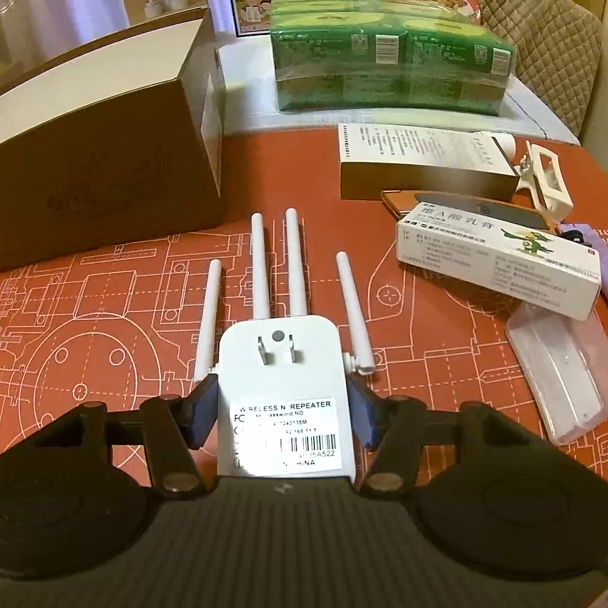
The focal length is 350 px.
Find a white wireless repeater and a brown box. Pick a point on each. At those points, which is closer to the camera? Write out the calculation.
White wireless repeater: pixel (284, 419), depth ≈ 13.3 cm
Brown box: pixel (380, 157), depth ≈ 23.0 cm
Compare the depths: 13.3 < 23.0
Answer: white wireless repeater
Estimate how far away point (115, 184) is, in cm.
20.4
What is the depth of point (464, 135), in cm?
24.1
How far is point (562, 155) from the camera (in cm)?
28.2
